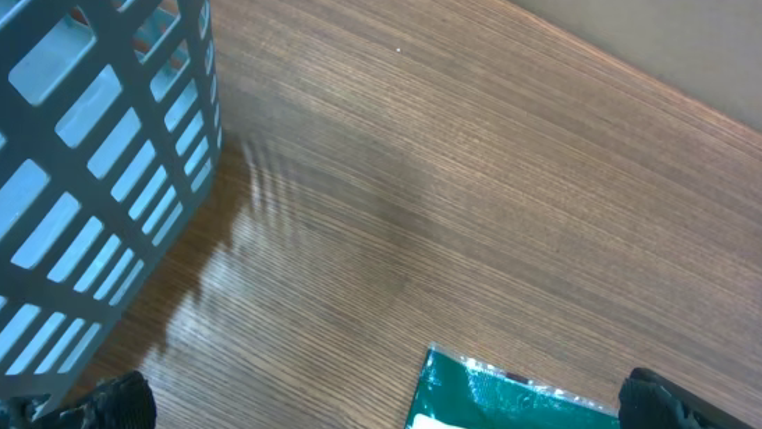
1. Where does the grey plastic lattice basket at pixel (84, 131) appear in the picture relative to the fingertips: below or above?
above
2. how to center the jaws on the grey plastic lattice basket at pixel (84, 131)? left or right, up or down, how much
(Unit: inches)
3.9 inches to the left, then 1.5 inches up
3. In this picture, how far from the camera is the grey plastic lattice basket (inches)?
5.7 inches
